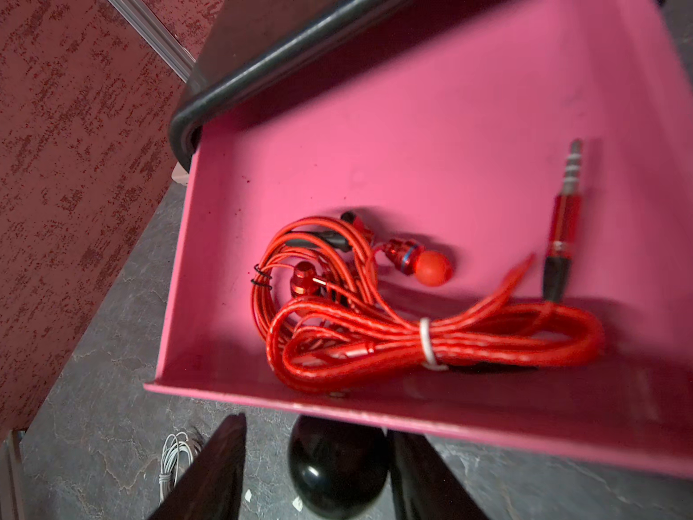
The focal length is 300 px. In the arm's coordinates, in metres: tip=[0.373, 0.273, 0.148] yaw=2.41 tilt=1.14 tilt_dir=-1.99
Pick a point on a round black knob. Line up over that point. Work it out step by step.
Round black knob: at (336, 466)
Where the gripper would land: (312, 431)
Gap right in the image ≈ 0.012 m
Gap up in the image ≈ -0.009 m
Image right, in the arm's axes = (cos(yaw), sin(yaw)) = (cos(2.41), sin(2.41)) = (-0.744, 0.668)
Image up, in the arm's axes = (-sin(yaw), cos(yaw)) = (-0.668, -0.744)
Move = gap right · image right + gap up · image up = 0.012 · (-0.744, 0.668) + (-0.009) · (-0.668, -0.744) = (-0.003, 0.015) m
Target = tip + move = (0.373, 0.273) + (-0.003, 0.015) = (0.370, 0.288) m
Length of the move = √((-0.003)² + 0.015²) = 0.015 m
Lined up already (within 0.02 m)? 0.015 < 0.02, so yes
